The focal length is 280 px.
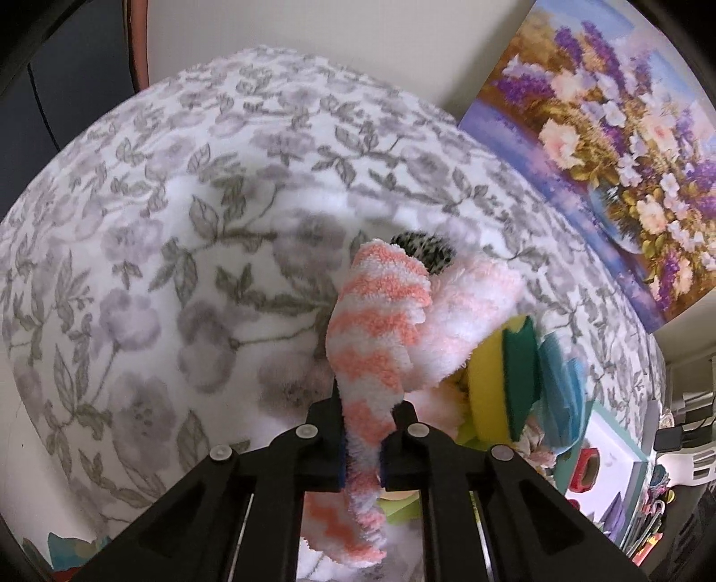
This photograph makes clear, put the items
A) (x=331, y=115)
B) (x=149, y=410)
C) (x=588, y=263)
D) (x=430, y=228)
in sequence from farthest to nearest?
(x=588, y=263)
(x=331, y=115)
(x=430, y=228)
(x=149, y=410)

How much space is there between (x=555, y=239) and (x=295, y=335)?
1.233 ft

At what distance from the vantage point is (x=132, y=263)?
0.175 m

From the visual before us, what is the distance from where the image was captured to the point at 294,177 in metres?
0.240

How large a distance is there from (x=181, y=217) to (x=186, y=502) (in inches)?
9.05

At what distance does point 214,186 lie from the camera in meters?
0.216

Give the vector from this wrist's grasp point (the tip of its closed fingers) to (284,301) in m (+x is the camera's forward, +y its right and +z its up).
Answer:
(0.066, -0.052, 0.040)

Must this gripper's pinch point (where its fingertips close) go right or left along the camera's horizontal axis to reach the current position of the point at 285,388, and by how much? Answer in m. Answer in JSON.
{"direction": "left", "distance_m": 0.048}

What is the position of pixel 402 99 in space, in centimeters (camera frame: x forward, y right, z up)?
(35.8, 7.7, 34.9)

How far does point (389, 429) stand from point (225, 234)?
0.197 m

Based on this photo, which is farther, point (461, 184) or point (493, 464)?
point (461, 184)

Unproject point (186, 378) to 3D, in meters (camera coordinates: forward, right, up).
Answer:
(0.160, -0.118, -0.049)

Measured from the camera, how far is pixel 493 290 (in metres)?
0.111

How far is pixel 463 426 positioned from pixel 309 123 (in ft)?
1.155

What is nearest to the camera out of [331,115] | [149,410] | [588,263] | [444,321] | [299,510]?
[299,510]

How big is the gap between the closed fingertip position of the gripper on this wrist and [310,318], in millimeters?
79

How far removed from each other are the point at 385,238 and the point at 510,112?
326mm

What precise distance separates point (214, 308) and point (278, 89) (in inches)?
13.69

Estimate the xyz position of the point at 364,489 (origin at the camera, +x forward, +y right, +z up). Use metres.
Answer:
(0.081, 0.003, -0.064)

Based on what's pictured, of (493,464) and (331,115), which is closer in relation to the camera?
(493,464)

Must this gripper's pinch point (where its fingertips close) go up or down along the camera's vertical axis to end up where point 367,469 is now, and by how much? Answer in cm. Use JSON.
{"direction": "down", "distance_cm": 2.2}

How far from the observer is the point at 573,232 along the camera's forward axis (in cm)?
34.3

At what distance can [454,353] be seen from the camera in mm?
104

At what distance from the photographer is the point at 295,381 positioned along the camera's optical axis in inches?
7.03

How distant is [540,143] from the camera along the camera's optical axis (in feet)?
0.985

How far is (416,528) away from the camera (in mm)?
155

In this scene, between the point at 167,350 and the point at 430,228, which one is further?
the point at 430,228
